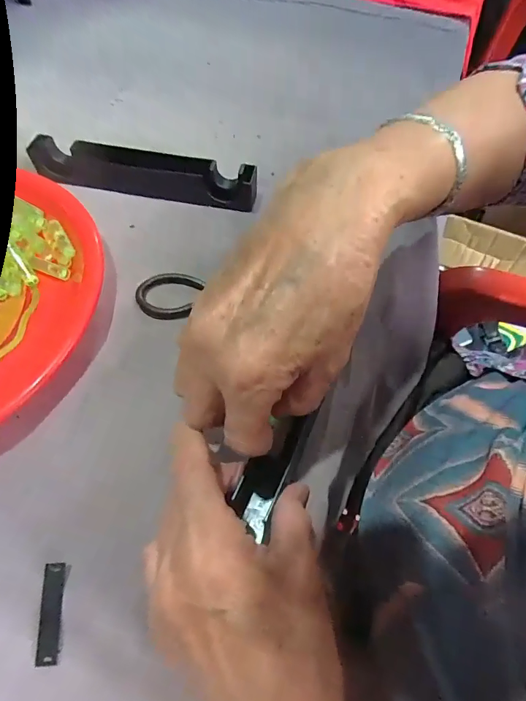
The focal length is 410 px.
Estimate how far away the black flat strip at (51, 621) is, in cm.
21.6
